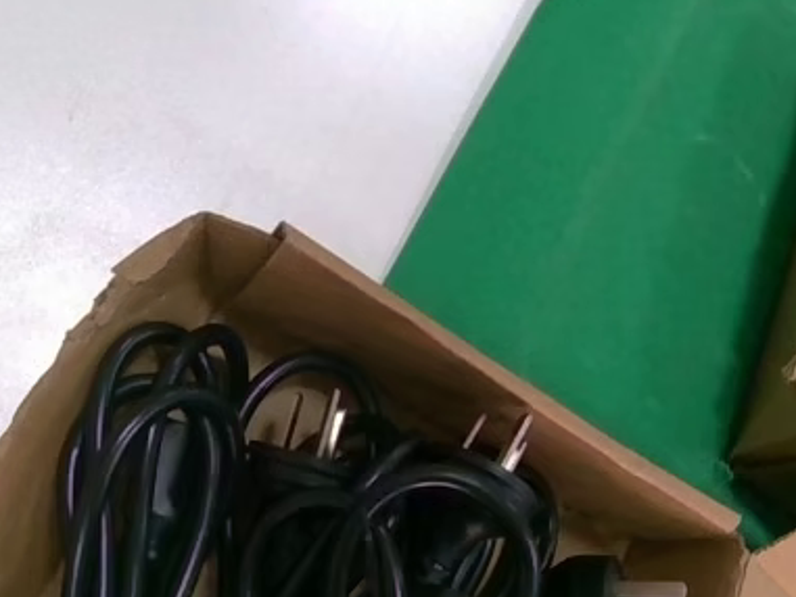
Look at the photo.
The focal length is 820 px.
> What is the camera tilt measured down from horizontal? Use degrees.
59 degrees
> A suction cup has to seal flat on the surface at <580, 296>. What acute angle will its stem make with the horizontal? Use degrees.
89 degrees
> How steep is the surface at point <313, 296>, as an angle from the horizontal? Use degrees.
86 degrees
